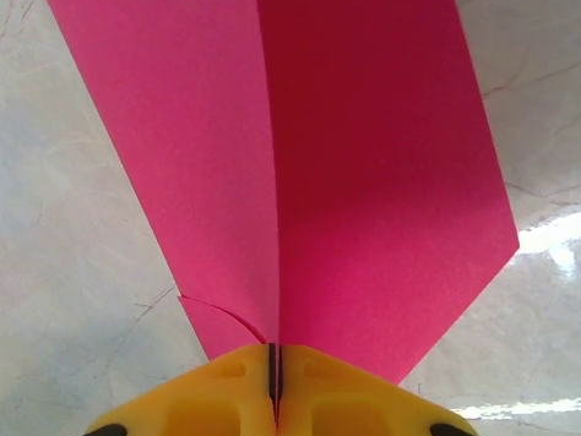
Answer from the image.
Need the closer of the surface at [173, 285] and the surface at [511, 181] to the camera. the surface at [511, 181]
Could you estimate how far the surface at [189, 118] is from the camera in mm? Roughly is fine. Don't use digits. one hundred fourteen millimetres
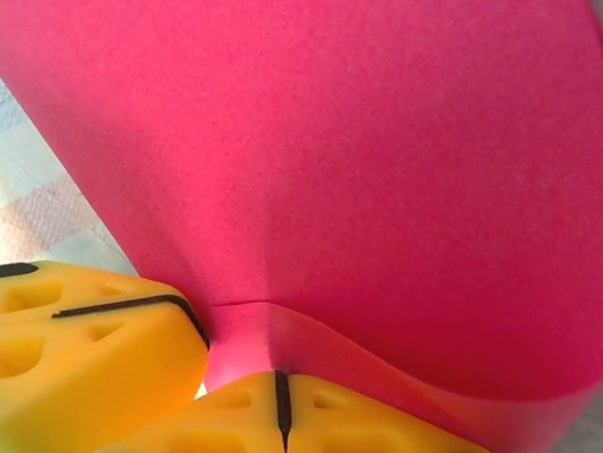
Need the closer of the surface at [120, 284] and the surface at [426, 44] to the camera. the surface at [426, 44]
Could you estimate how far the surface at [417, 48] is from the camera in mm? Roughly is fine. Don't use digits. forty-four millimetres
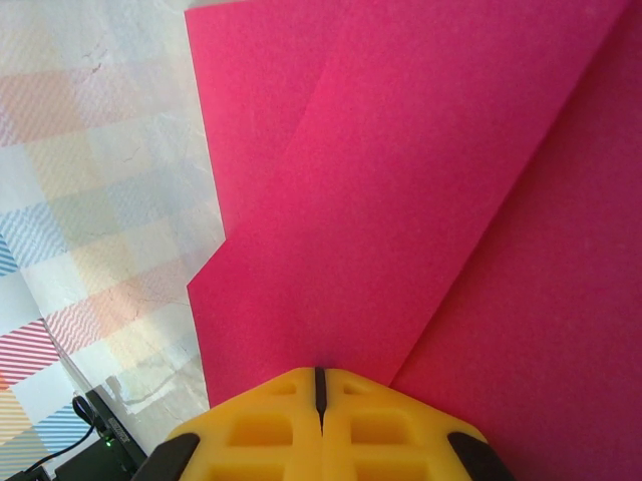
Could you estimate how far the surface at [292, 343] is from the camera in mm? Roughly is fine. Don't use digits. ninety-four millimetres
